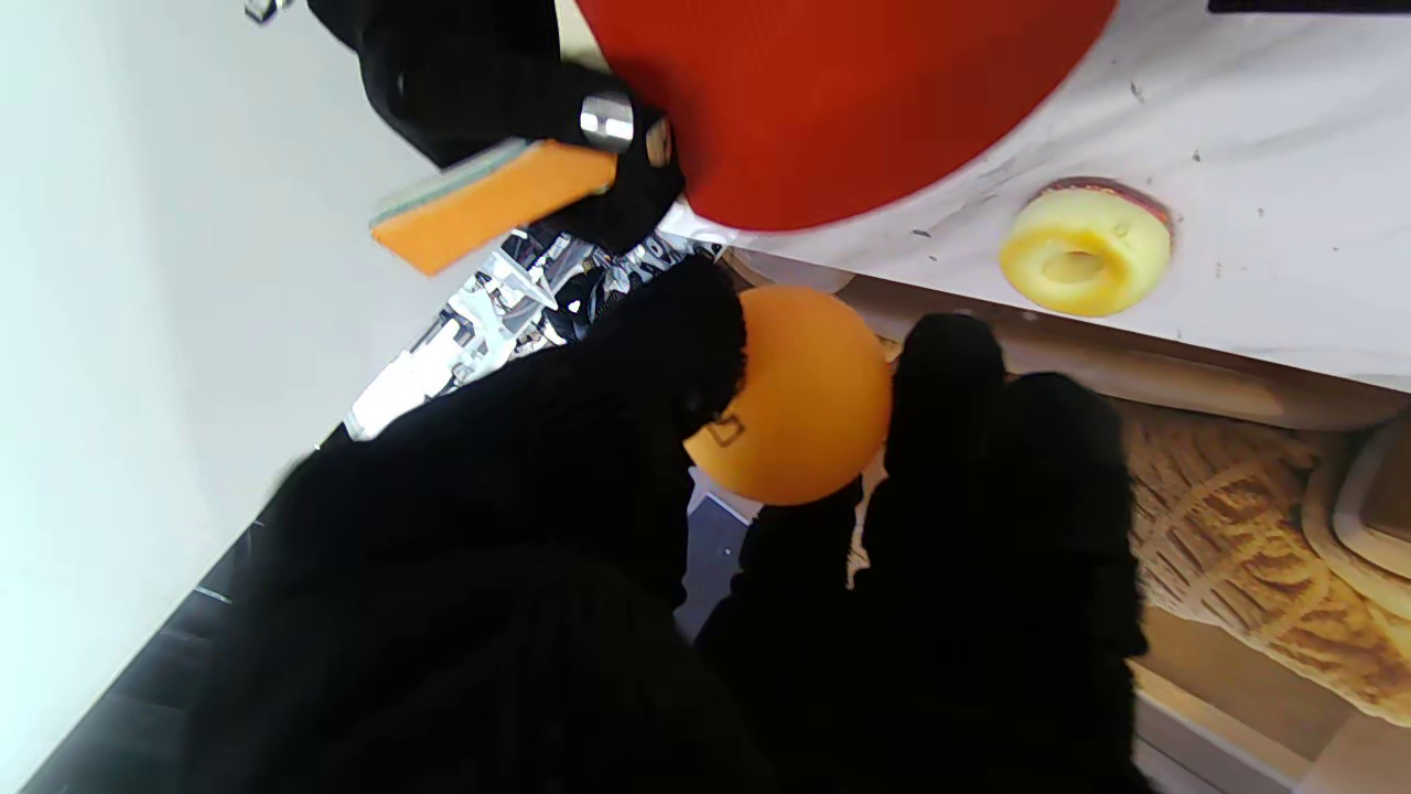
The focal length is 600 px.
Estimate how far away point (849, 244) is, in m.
0.556
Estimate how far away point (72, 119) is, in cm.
61.5
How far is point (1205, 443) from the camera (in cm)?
44.5
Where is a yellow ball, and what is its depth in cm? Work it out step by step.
Location: (796, 437)
Edge pixels: (763, 502), (837, 300)
Apparent size = √((837 − 763)² + (502 − 300)²) = 215 px
Real size ≈ 4.1 cm
Distance = focal length × real size / apparent size = 600 × 4.1 / 215 = 11.4 cm
